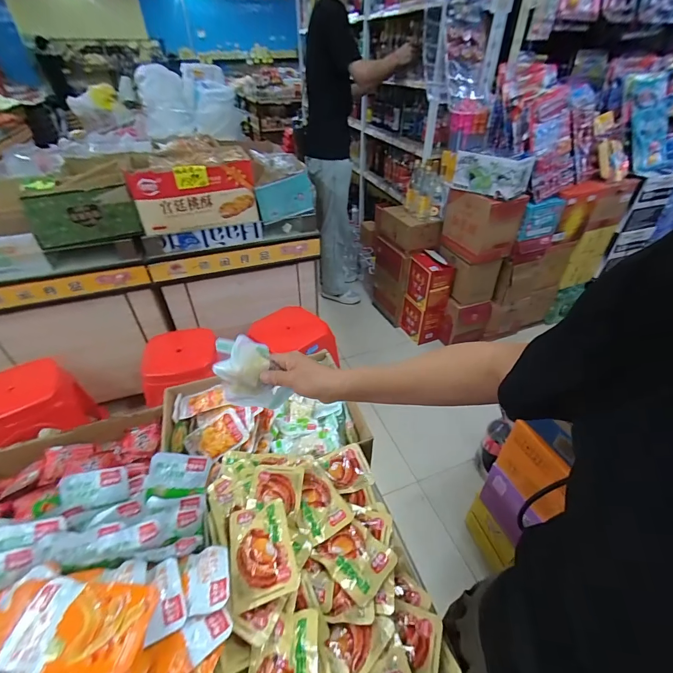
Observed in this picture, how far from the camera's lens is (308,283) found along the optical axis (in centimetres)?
163.0

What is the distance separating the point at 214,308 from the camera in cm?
151.8

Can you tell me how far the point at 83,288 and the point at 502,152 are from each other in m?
1.96

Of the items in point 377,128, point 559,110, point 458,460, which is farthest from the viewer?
point 377,128

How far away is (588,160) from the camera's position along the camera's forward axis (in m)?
1.92

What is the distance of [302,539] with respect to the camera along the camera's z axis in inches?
17.85

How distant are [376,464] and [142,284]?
4.245 ft

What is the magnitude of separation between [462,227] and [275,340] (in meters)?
1.12

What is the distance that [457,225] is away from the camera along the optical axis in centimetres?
179.9

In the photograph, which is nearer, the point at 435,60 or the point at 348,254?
the point at 435,60

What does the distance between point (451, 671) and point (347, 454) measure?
0.926 feet

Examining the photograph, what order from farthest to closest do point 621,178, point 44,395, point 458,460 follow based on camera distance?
point 621,178 > point 458,460 > point 44,395

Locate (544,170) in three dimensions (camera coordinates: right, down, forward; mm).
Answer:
(1010, -806, 1679)

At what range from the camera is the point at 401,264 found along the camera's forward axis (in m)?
2.16

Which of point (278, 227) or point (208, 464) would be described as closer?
point (208, 464)

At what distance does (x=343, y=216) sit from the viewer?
2.12m

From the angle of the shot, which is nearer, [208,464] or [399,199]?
[208,464]

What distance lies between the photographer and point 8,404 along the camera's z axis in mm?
1170

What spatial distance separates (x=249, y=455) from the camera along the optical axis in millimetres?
555

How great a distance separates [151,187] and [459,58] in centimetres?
168.5

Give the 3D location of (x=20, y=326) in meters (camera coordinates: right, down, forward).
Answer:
(-1.181, -0.039, 1.293)

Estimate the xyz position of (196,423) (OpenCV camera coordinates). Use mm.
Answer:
(-268, 166, 661)

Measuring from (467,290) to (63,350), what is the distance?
1.95 metres
